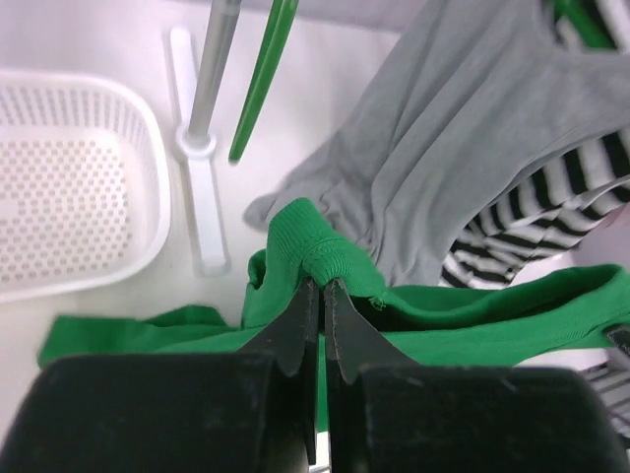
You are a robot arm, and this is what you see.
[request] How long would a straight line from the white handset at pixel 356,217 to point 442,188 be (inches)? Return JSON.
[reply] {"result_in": null}
[request] What is the true 3D distance from point 412,135 to the basket at pixel 156,187 (inches)? Return JSON.
[reply] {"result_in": 12.4}
